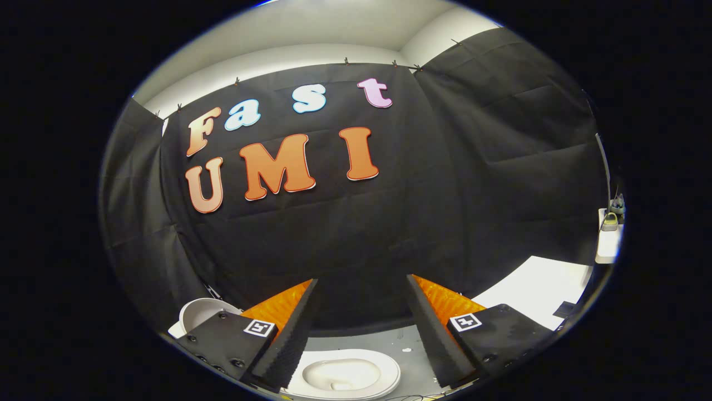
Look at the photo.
what is distance of point column 457, row 240 to the camera
I need it in inches. No need to be exact. Number only.
41
Let me check the distance from point column 332, row 264 to point column 457, row 240. I need it in inches. No need to be exact. Number only.
31
Looking at this photo, what's the depth of point column 471, row 164 (inches)? No need to be exact. Number only.
37
Which one is more in the foreground, point column 254, row 263 or point column 415, row 273?
point column 254, row 263
What's the camera depth reading for point column 259, row 285 (inches)? No need to be exact. Number only.
35
